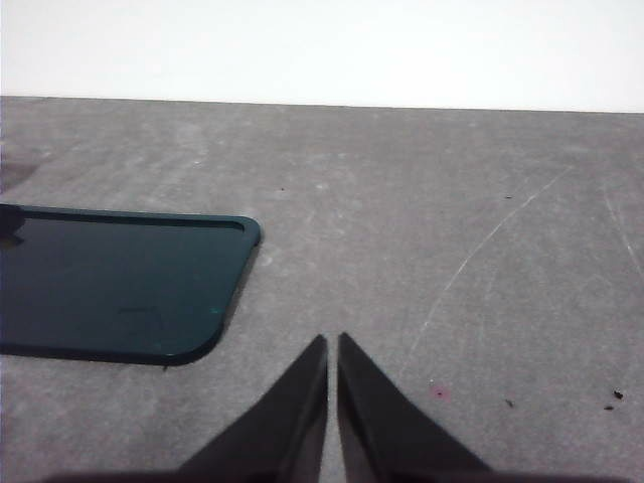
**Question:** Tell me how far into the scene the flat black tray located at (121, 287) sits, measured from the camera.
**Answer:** 32.4 cm.

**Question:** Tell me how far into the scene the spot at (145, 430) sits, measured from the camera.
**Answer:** 23.2 cm.

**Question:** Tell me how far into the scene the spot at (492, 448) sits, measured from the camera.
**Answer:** 22.4 cm.

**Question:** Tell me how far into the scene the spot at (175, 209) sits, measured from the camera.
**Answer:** 42.1 cm.

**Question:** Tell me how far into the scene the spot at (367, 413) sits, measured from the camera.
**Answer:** 8.2 cm.

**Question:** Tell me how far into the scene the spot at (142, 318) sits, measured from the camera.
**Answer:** 29.6 cm.

